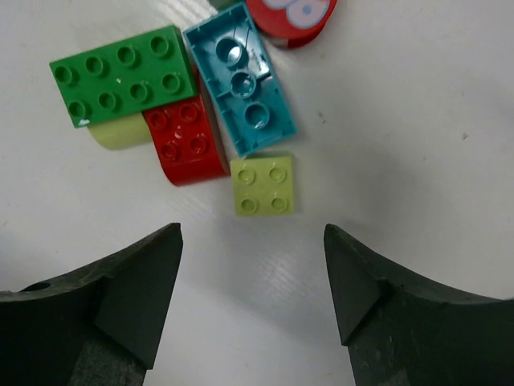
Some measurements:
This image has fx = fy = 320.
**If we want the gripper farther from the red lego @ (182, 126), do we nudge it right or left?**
Right

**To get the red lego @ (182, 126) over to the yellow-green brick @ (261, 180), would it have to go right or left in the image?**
Right

